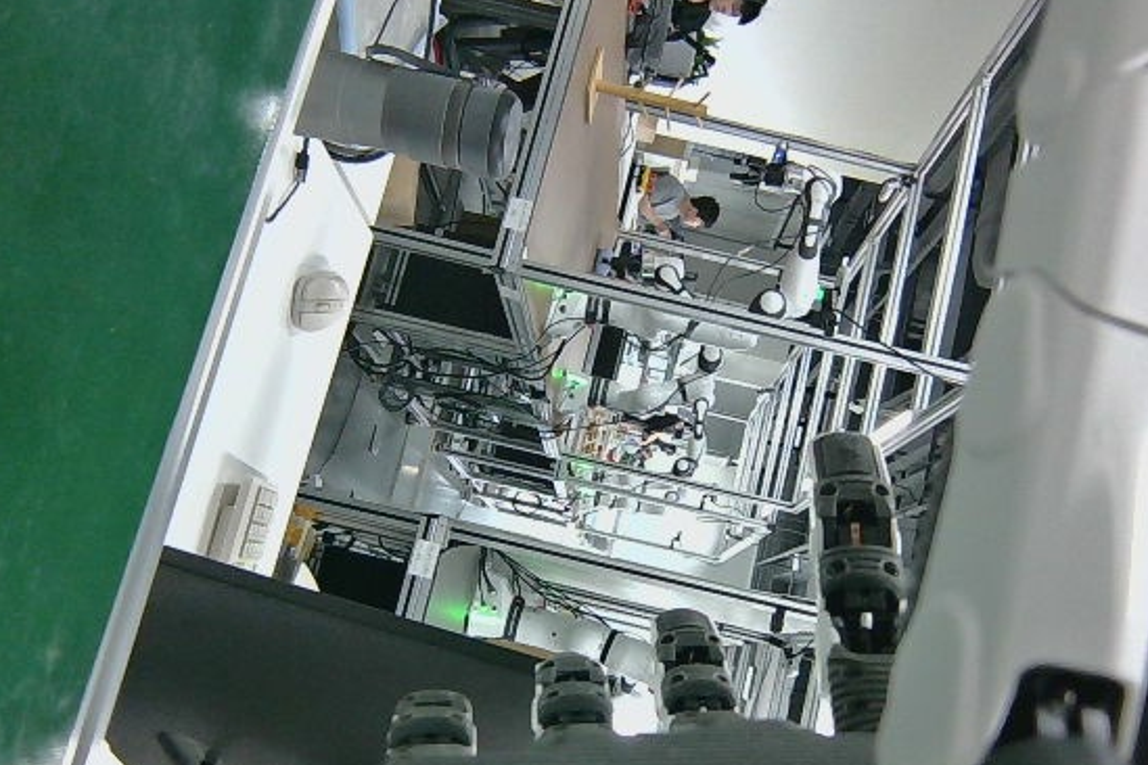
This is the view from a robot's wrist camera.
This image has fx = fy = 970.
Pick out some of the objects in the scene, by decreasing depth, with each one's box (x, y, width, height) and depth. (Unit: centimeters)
white computer mouse: [291, 270, 60, 62]; 105.0 cm
white power strip: [207, 477, 71, 94]; 98.7 cm
gray cylinder: [297, 52, 226, 128]; 78.3 cm

